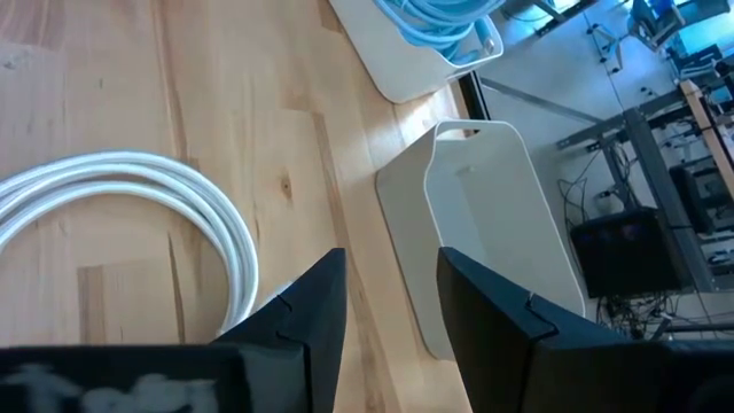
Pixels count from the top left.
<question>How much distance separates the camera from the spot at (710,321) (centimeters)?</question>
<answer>258.3</answer>
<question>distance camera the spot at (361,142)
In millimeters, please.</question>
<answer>343</answer>
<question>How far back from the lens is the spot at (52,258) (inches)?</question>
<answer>7.2</answer>
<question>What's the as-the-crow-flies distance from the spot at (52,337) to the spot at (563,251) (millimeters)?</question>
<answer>372</answer>
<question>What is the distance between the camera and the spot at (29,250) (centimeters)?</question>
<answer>17.9</answer>
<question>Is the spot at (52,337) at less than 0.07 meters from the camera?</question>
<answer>no</answer>
